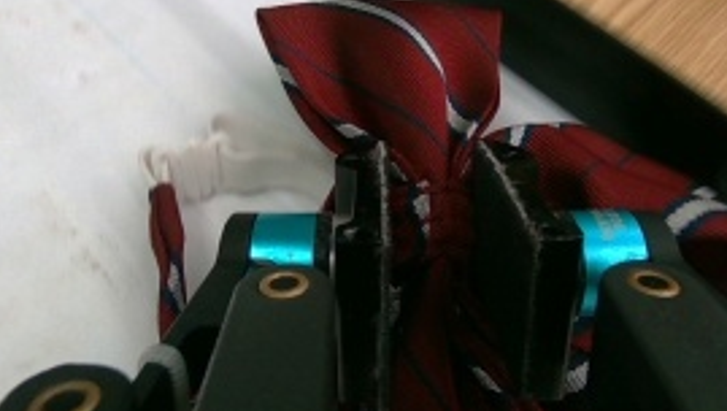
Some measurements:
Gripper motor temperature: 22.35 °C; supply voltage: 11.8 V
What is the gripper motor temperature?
The gripper motor temperature is 22.35 °C.
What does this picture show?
It shows a robot gripper with its fingers on either side of a red striped piece of fabric that looks like a bow tie.
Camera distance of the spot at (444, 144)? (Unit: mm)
Approx. 107 mm
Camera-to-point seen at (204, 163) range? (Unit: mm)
Approx. 142 mm
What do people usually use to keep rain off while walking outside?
An umbrella
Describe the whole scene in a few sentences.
A dark gripper with two black padded fingers and shiny blue parts is around a gathered piece of dark red fabric with grey and navy stripes. The fabric looks like a bow tie and lies over a white surface, with a whitish gathered band off to the left. A black edge and a wood-grain surface show at the top right.
